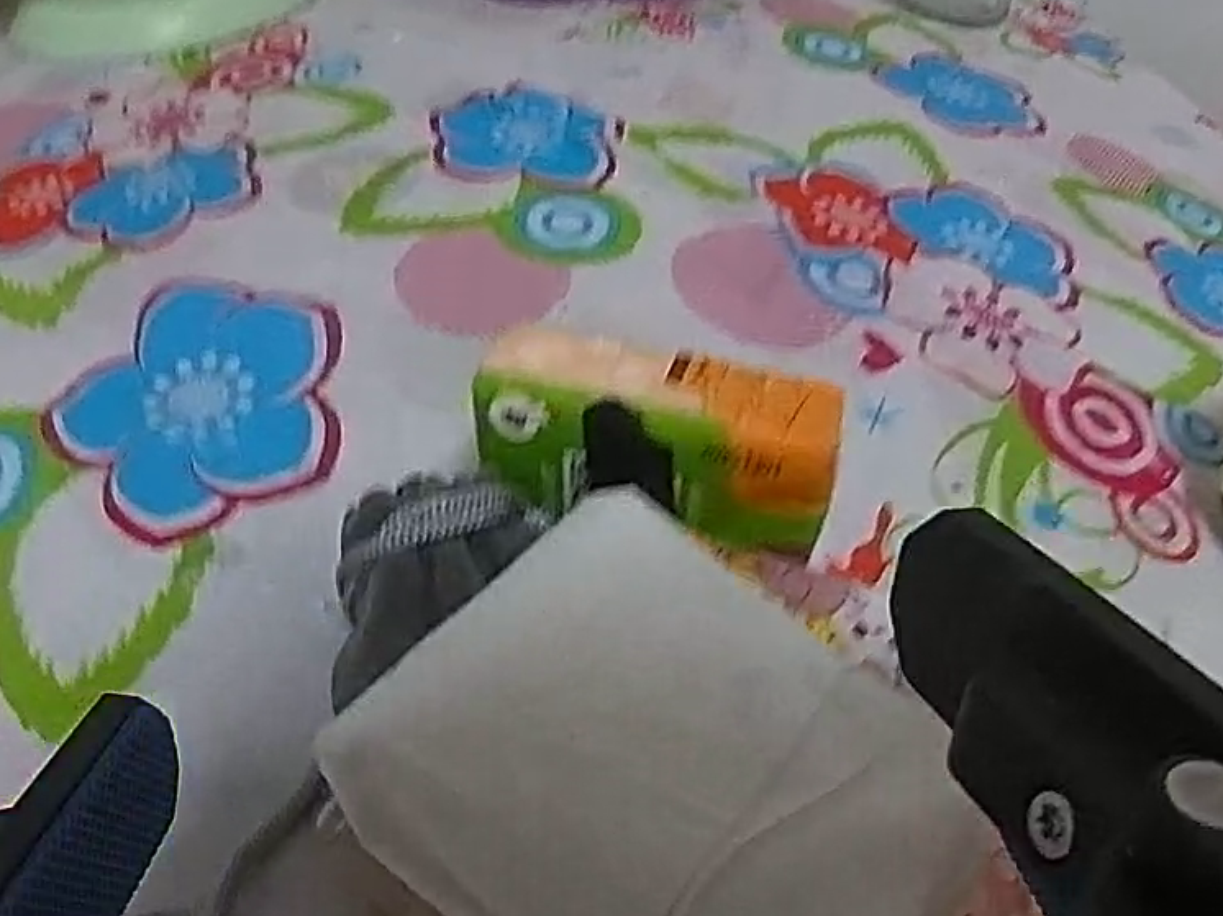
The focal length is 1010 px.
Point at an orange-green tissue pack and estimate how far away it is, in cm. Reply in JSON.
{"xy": [748, 438], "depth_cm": 18.6}
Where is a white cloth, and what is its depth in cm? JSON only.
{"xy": [694, 838], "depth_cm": 12.8}
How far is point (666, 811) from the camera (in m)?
0.13
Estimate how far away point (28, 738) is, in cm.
18.4
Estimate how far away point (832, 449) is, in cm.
18.5
